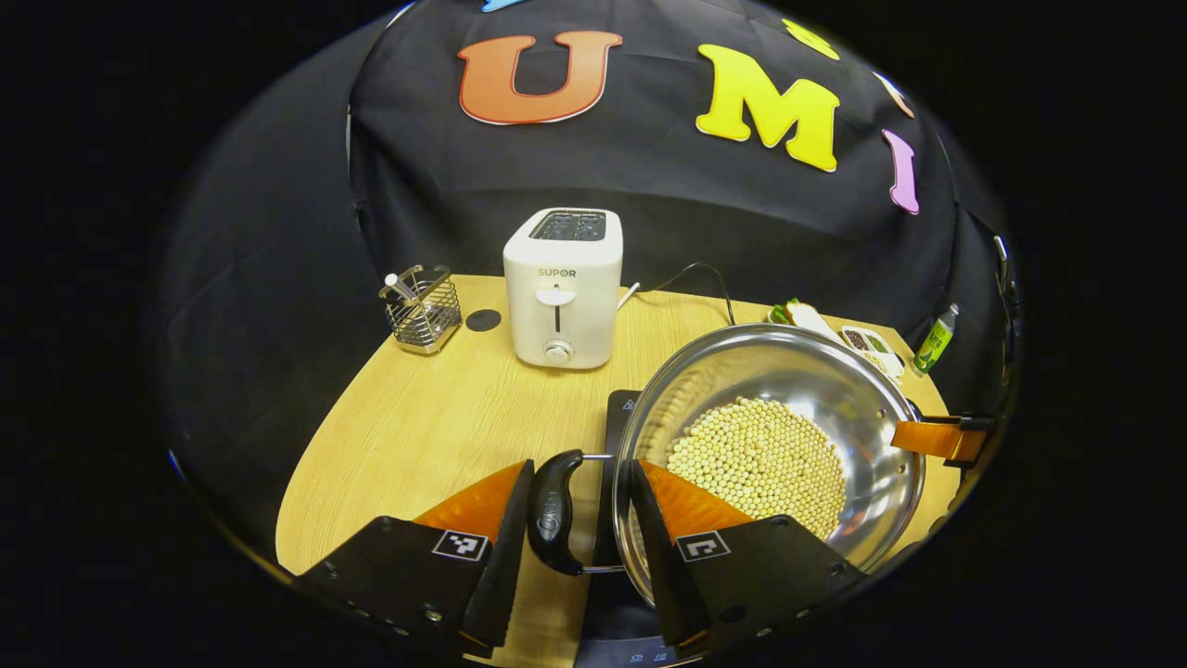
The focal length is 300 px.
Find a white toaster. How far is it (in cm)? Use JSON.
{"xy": [562, 253], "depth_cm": 26.6}
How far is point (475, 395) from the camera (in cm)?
30.9
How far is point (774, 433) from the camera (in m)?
0.202
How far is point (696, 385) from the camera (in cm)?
20.7
